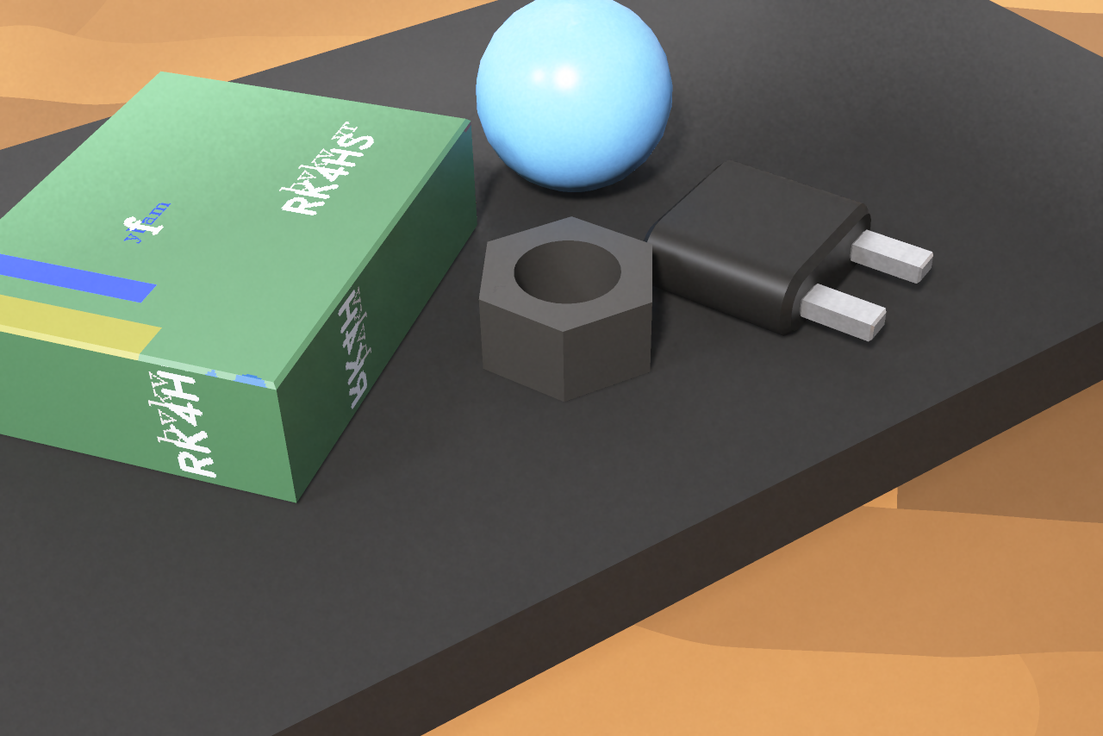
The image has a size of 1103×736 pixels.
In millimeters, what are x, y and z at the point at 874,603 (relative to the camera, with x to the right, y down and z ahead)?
(57, 42, 264)

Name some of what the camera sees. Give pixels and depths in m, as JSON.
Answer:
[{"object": "ball", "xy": [574, 93], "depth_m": 0.305}, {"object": "plug", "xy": [775, 252], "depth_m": 0.289}]

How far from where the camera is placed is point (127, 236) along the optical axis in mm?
276

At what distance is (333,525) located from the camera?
0.256 meters

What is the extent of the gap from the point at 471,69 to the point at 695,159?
7.0 cm

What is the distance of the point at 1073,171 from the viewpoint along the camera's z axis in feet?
1.107

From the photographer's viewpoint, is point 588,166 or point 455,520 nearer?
point 455,520

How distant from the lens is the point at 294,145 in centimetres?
30.0

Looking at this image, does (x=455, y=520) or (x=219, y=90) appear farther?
(x=219, y=90)

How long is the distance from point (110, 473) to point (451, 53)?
0.164m

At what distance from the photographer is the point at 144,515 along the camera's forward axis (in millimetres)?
259

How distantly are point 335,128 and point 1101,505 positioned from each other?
6.58 inches

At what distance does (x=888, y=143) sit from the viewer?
348mm

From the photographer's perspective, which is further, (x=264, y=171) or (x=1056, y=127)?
(x=1056, y=127)

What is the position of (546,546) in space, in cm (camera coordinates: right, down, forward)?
(-0.1, 3.0, 25.1)

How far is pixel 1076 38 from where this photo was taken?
42.4 centimetres

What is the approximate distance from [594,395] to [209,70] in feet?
0.636

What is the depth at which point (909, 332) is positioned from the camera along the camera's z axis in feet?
0.964
